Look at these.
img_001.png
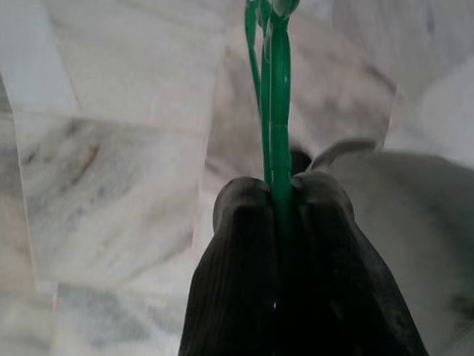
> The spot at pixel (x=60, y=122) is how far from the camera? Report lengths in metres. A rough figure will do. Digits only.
0.63
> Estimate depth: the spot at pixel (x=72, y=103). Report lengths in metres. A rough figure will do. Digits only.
0.62
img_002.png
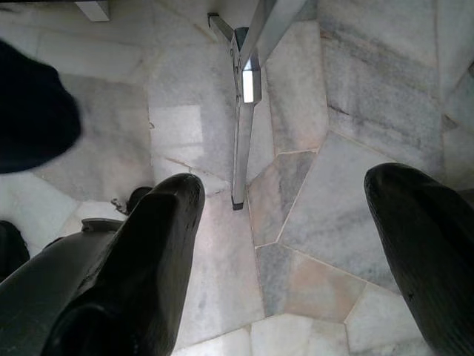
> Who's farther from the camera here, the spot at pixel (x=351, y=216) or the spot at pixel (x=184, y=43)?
spot at pixel (x=351, y=216)
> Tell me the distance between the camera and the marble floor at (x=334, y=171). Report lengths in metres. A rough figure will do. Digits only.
0.69
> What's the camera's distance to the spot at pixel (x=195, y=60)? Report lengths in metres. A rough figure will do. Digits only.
0.62
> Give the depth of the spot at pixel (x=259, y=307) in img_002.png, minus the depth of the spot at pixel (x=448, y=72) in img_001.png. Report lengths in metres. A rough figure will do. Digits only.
0.10
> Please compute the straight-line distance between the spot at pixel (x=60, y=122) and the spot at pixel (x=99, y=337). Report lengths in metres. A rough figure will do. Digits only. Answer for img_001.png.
0.42
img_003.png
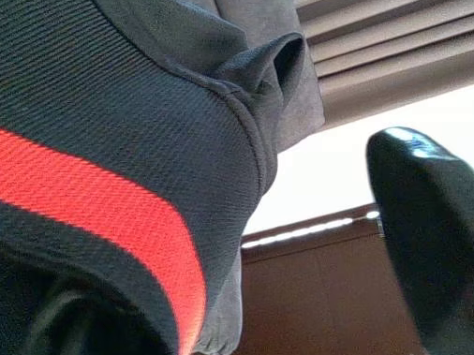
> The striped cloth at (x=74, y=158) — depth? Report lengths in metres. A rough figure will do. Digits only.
0.06
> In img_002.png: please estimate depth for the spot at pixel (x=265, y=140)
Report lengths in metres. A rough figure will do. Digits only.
0.66
